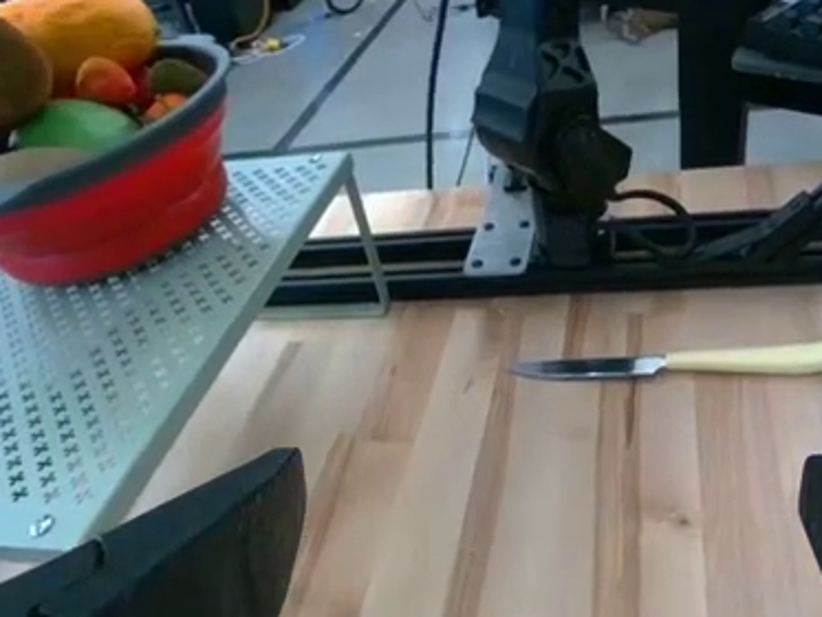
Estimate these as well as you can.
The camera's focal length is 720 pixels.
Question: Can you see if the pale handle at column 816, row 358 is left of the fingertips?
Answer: No.

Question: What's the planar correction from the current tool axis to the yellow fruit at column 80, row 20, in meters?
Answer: Move the gripper 0.251 m to the left and 0.099 m up.

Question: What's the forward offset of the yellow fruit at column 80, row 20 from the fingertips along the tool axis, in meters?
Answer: 0.355 m forward.

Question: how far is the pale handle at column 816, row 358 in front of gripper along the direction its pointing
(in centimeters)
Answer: It's 31.5 cm.

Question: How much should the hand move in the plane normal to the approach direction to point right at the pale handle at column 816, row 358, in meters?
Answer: Aligning the claw with the pale handle at column 816, row 358 in the gripper's own frame takes 0.189 m to the right and 0.095 m down.

